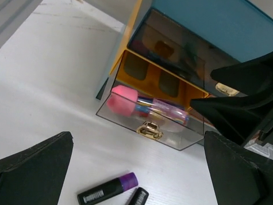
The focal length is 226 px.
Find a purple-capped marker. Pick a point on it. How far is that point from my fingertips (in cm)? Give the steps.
Where the fingertips would meet: pixel (136, 136), depth ~ 14.9 cm
Purple-capped marker: pixel (106, 190), depth ~ 36.5 cm
Ahead = object depth - fingertip depth = 36.5 - 14.9 = 21.6 cm
Right of the fingertips ~ -5.7 cm
Down from the fingertips ~ 11.2 cm
Total distance = sqrt(ahead**2 + right**2 + down**2) = sqrt(21.6**2 + (-5.7)**2 + 11.2**2) = 25.0 cm
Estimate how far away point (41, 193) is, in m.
0.106
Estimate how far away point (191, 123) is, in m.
0.331
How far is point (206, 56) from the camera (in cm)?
32.5
